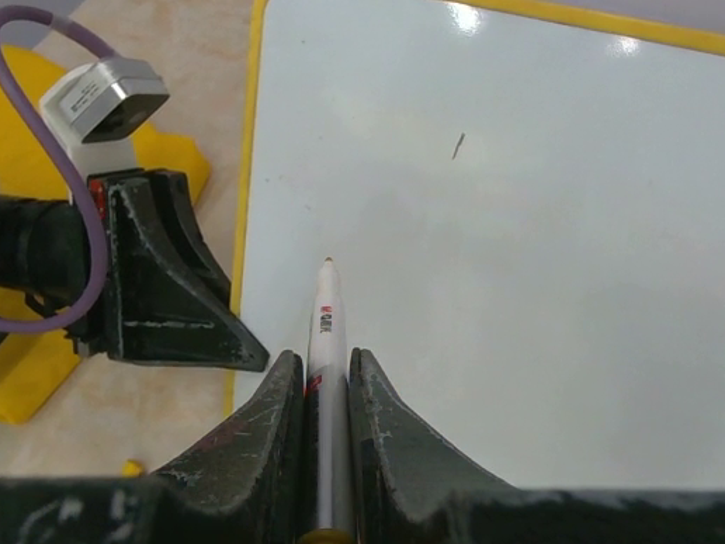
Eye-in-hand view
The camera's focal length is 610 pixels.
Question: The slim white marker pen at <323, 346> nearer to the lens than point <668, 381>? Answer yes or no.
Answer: yes

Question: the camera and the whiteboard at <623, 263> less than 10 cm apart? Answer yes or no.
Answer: no

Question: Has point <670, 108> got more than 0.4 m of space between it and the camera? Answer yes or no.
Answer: no

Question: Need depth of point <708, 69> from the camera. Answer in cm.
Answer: 21.0

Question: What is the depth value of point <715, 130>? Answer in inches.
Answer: 8.5

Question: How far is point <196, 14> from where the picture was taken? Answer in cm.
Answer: 62.1

